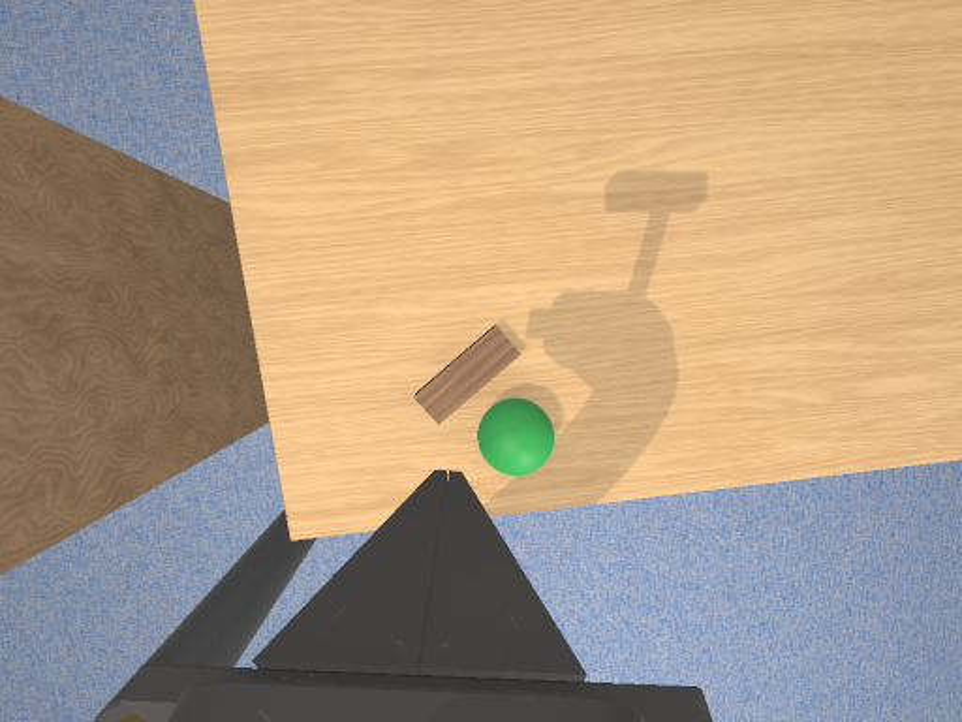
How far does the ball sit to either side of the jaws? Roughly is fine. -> Right 35 millimeters
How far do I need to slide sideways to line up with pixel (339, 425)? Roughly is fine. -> Left 135 millimeters
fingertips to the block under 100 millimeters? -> Nope
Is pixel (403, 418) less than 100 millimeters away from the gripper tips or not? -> Nope
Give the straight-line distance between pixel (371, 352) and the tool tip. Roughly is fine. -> 271 millimeters
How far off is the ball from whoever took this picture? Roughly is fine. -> 317 millimeters
